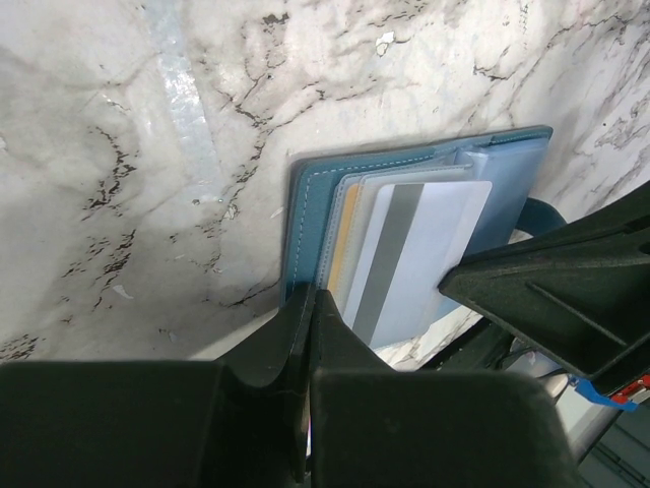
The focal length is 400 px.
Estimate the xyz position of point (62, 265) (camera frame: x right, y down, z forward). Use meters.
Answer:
(-0.063, 0.004, 0.093)

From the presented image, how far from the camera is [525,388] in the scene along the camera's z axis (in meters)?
0.034

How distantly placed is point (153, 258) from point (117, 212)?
0.056 feet

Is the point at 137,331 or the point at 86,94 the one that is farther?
the point at 137,331

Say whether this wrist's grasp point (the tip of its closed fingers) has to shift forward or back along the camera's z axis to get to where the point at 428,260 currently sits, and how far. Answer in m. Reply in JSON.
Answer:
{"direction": "forward", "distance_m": 0.021}

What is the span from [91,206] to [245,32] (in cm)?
5.4

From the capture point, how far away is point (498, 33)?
0.478ft

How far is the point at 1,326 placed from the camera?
0.092m

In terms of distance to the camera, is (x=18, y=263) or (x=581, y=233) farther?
(x=581, y=233)

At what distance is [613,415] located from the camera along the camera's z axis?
7.360 ft

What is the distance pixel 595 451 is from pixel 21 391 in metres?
2.782

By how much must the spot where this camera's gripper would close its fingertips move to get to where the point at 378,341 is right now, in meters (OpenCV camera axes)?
(0.031, 0.025, 0.042)

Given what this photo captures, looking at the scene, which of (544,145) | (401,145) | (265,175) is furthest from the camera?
(544,145)

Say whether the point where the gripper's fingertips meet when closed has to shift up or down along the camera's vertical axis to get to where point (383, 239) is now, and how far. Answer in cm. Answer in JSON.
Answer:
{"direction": "up", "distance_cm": 2.2}

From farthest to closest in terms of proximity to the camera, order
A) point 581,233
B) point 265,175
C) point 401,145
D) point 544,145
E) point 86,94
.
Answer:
point 544,145 → point 581,233 → point 401,145 → point 265,175 → point 86,94

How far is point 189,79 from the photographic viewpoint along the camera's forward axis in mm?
90

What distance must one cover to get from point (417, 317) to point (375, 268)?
5.1cm

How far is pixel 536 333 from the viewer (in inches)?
7.19

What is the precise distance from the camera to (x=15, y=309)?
92 millimetres

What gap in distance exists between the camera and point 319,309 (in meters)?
0.117

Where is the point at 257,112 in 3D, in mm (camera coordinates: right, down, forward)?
(-18, -36, 104)

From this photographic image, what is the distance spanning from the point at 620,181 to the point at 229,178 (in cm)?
37.4

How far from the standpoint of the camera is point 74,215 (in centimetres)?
8.9

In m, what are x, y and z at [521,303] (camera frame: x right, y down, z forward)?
(0.087, 0.024, 0.178)

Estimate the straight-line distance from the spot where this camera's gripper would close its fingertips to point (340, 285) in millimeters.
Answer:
13

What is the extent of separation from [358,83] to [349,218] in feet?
0.140
